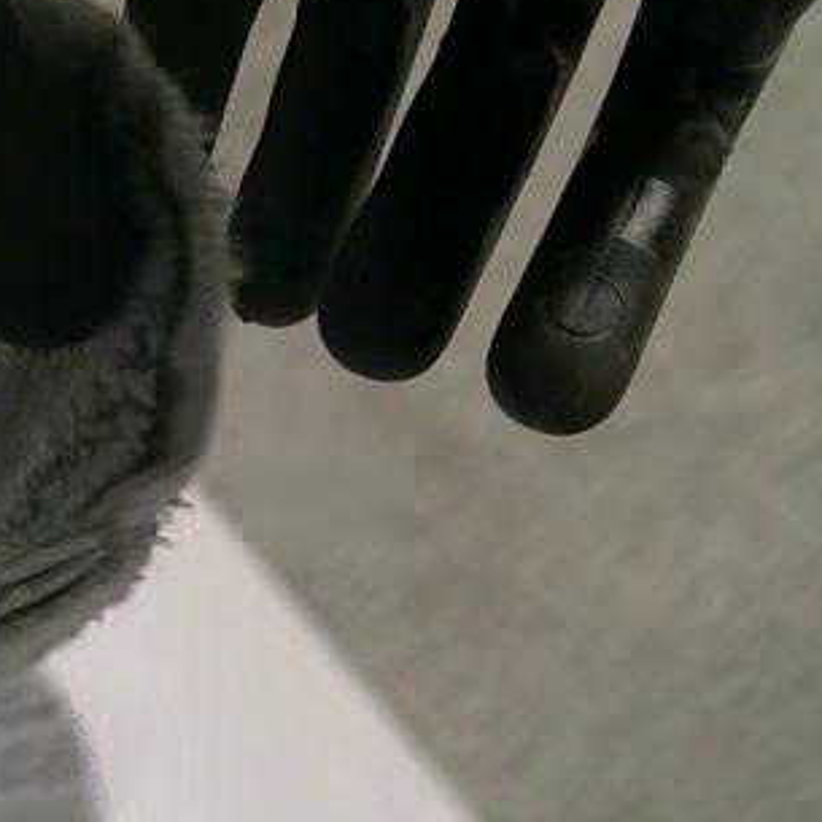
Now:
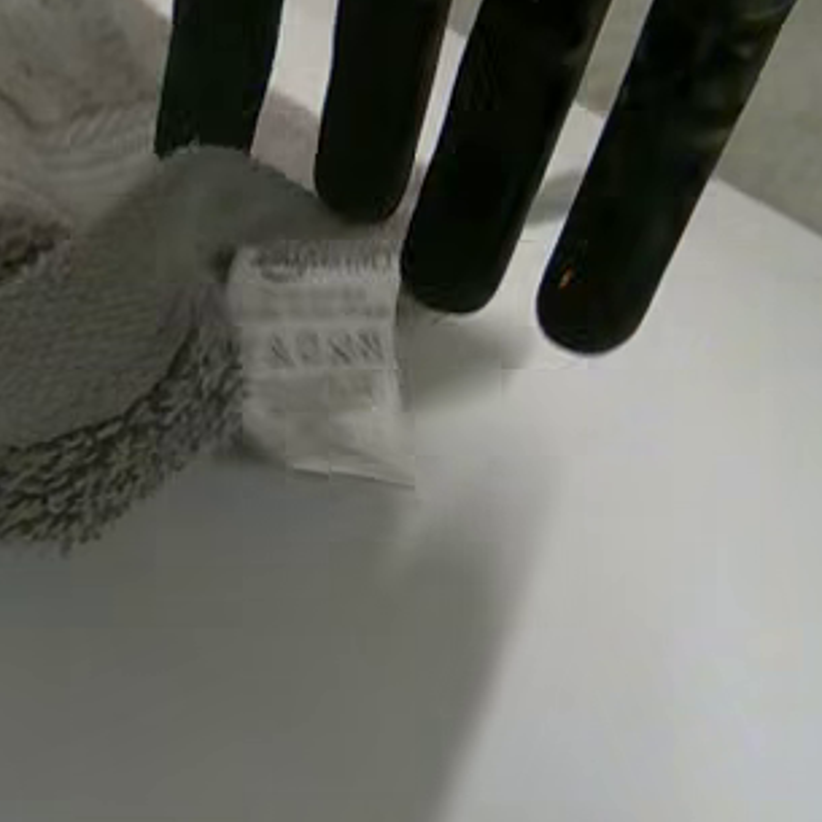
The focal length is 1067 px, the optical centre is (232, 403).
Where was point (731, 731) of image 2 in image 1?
out of view
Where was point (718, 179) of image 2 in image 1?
[293, 601]
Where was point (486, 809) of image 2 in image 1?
out of view
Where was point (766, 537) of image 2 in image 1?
out of view
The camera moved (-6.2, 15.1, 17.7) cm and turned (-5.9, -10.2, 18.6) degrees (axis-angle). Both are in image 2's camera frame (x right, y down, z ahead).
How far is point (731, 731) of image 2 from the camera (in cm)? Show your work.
Match in image 1: out of view, so can't triangulate
Estimated depth ≈ 31.5 cm
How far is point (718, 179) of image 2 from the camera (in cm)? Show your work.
Match in image 1: (293, 601)
Lens distortion: small
Without the rotation = (293, 601) rotated by (5.9, 10.2, -18.6) degrees = (526, 434)
Parallax in y = 434 - 179 = 255 px
Pixels from centre = 434 - 403 = 31 px
Depth = (focal length × move down - pixels from centre × move ahead) / parallax = (1067 × 15.1 - 31 × 17.7) / 255 = (16111.7 - 548.7) / 255 = 15563 / 255 = 61.0 cm
